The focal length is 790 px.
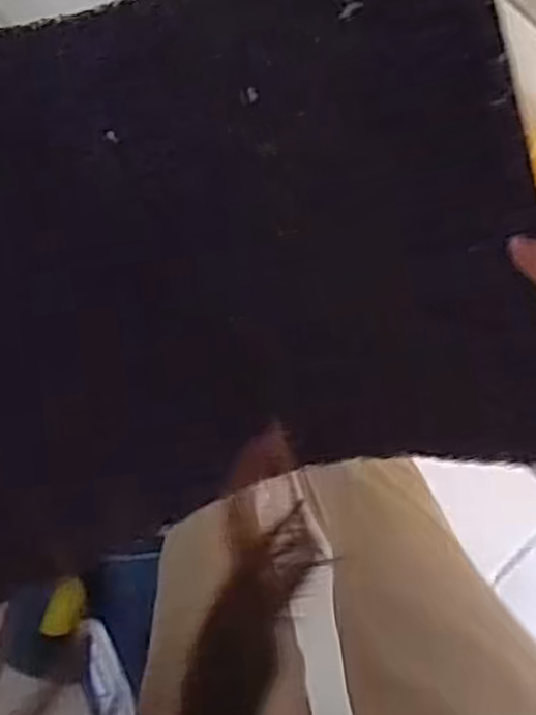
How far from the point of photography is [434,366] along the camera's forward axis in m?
0.576

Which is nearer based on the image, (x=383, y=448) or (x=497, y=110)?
(x=497, y=110)

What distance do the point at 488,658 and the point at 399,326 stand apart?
0.756ft

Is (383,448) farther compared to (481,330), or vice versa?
(383,448)

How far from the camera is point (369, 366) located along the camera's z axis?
612 mm

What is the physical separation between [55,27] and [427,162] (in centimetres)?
32.1

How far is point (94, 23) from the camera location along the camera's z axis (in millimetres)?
611

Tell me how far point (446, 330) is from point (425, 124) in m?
0.142

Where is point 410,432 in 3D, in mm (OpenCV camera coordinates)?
(102, 51, 600)

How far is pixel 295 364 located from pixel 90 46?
31.0 cm

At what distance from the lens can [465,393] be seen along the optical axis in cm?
56.6

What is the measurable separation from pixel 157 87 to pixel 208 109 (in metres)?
0.047

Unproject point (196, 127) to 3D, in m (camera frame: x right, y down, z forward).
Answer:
(-0.059, -0.191, 0.633)

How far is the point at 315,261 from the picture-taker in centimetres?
62.0

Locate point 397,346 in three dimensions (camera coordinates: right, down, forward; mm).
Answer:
(94, -11, 592)

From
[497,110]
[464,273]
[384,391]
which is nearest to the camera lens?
[497,110]

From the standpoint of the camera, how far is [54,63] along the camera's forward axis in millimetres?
607

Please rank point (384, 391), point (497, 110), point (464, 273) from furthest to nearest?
point (384, 391), point (464, 273), point (497, 110)

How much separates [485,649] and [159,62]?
1.637 ft

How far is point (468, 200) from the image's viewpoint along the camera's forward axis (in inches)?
20.46

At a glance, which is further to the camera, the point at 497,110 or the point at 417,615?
the point at 417,615

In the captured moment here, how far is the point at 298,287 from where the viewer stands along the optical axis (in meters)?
0.633

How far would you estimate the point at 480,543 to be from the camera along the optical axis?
1.321 m
